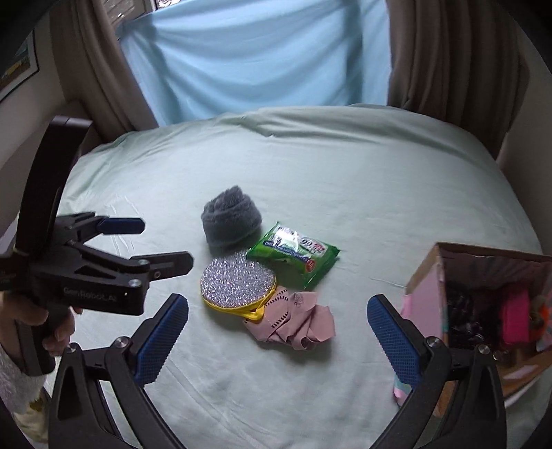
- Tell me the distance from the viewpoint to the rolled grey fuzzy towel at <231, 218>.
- About 285 mm.
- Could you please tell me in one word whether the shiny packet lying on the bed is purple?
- Green
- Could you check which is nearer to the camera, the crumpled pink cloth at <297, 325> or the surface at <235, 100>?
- The crumpled pink cloth at <297, 325>.
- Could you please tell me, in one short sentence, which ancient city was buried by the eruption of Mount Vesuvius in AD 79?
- The Roman city of Pompeii was buried by that eruption.
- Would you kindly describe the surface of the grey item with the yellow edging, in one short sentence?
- It has a speckled, fuzzy-looking grey surface.
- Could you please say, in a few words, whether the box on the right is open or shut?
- Open at the top
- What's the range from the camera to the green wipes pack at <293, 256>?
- About 255 mm.
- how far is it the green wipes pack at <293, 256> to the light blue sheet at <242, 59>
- About 881 mm.
